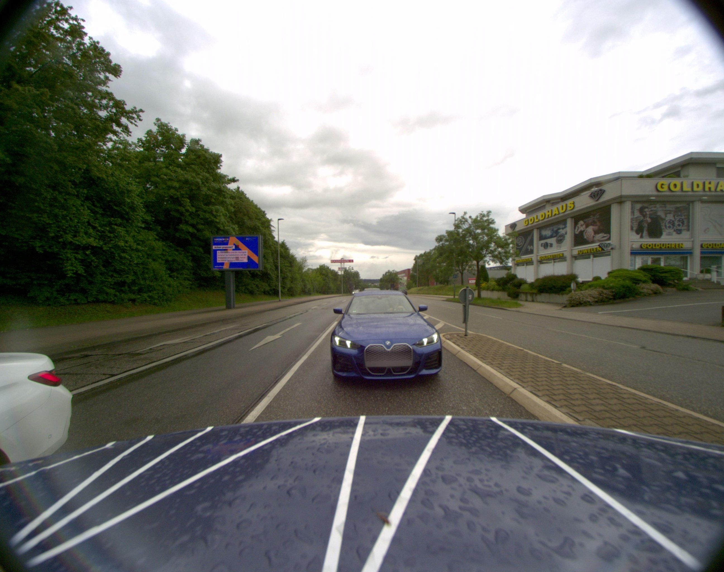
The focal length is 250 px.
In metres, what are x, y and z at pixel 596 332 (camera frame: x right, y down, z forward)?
(8.41, 1.56, 9.16)

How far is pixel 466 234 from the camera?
79.7ft

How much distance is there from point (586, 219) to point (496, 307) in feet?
56.1

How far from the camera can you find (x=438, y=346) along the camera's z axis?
408 centimetres

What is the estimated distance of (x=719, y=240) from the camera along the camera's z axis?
74.3 feet

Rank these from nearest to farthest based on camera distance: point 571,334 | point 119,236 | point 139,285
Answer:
1. point 571,334
2. point 119,236
3. point 139,285

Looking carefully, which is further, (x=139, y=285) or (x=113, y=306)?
(x=139, y=285)

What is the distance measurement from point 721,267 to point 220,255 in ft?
127

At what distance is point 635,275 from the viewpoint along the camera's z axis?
18.1 m

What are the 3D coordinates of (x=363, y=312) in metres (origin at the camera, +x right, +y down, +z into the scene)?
(0.01, 0.58, 6.22)

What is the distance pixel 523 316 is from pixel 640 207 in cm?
2009

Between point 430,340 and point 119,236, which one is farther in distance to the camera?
point 119,236

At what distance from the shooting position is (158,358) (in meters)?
6.72

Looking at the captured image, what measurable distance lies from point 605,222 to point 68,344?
37.0 meters

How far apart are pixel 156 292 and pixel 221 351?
15.3 meters

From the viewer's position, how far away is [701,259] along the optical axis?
2345cm

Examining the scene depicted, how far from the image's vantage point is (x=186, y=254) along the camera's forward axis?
21.2 metres

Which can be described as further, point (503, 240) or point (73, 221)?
point (503, 240)

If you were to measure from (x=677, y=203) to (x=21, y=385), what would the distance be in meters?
38.2

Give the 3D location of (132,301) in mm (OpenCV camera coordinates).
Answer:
(-15737, 860, 17305)

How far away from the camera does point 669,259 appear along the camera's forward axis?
78.8 feet

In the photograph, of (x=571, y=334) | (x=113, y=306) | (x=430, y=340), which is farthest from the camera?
(x=113, y=306)

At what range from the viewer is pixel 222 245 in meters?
19.7
